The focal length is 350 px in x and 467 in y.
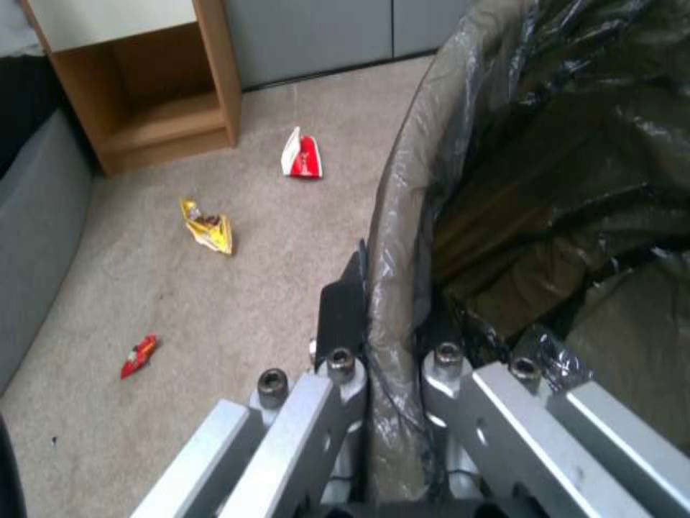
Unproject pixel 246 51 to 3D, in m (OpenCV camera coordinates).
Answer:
(-0.338, -0.549, 1.203)

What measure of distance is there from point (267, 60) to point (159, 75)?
35.7 cm

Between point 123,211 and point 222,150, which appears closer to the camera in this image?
point 123,211

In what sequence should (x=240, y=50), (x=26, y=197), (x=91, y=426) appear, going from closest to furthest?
(x=91, y=426)
(x=26, y=197)
(x=240, y=50)

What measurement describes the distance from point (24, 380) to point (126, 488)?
0.311 metres

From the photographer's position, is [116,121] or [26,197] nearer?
[26,197]

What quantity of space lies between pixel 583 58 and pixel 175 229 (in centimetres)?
87.8

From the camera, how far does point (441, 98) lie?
122mm

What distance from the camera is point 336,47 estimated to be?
122.8 centimetres

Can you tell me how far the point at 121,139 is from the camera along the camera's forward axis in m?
1.027

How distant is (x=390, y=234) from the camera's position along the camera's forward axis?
11.4 centimetres

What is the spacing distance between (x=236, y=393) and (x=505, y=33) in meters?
0.566

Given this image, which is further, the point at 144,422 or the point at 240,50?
the point at 240,50

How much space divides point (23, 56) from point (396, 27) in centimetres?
103.1

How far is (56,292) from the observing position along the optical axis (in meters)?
0.770

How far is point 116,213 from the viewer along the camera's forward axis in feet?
3.048

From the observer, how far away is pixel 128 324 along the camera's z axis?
703 millimetres

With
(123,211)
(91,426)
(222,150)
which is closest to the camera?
(91,426)

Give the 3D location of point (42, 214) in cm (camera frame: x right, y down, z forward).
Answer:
(-65.1, -8.3, 75.4)

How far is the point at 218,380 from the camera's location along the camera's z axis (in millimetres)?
611

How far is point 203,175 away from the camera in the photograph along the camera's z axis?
3.244 feet

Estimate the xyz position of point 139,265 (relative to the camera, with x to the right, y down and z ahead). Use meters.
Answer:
(-0.470, -0.001, 0.803)

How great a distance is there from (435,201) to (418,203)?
1.5 centimetres
